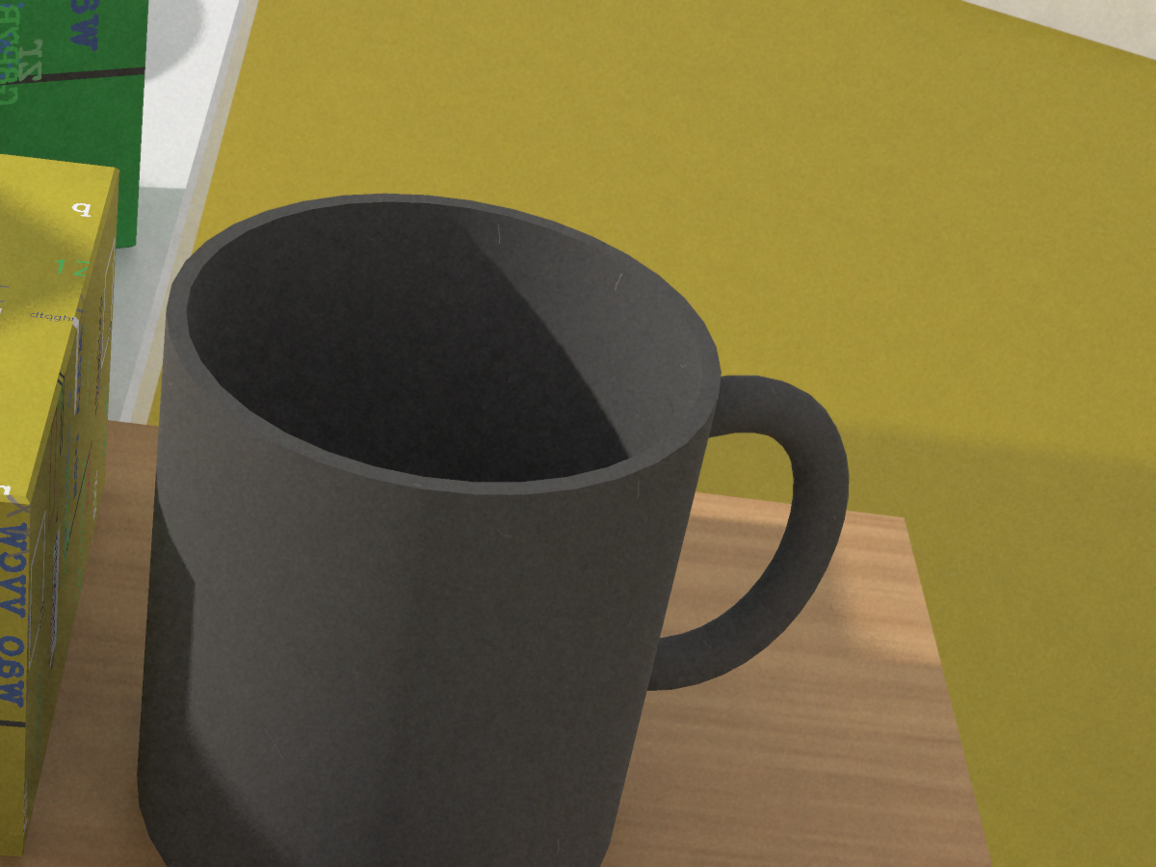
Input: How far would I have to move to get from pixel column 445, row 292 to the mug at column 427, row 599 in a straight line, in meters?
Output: 0.085 meters
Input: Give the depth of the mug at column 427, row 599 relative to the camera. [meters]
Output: 0.302 meters
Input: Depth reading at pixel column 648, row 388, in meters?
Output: 0.356 meters
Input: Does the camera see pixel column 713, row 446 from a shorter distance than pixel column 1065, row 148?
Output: yes
